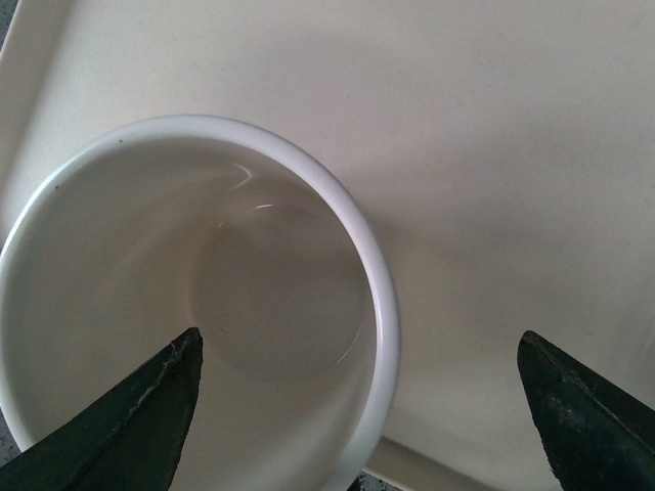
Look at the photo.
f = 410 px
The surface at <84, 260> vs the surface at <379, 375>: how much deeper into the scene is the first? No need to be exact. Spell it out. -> three centimetres
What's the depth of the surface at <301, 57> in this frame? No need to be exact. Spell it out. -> seventeen centimetres
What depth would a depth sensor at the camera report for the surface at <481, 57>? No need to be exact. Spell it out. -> sixteen centimetres
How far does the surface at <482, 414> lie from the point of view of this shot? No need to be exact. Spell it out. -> sixteen centimetres
